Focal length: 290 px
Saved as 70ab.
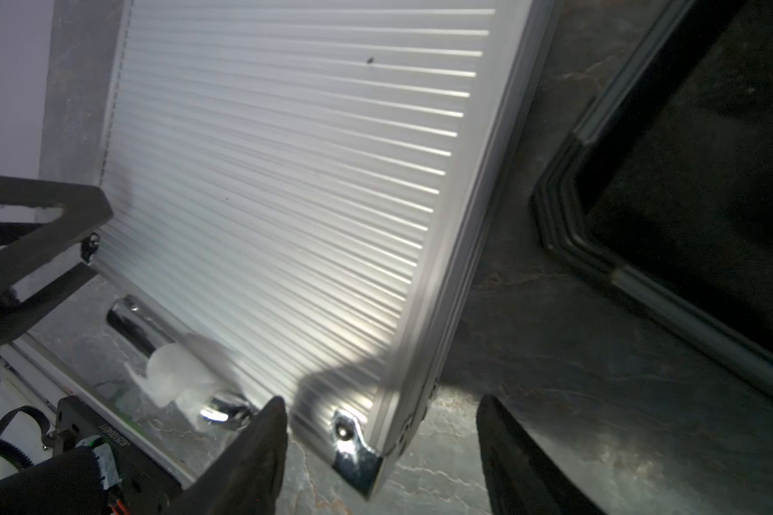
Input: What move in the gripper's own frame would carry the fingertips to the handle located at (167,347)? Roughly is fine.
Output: left: 9 cm, up: 0 cm, forward: 2 cm
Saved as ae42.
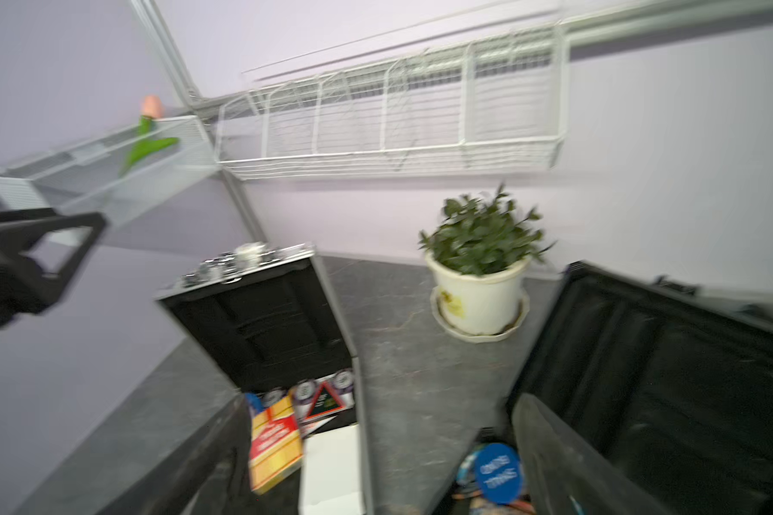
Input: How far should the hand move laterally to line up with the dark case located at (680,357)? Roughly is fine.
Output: right: 31 cm
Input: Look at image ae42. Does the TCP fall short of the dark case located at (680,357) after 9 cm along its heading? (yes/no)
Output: yes
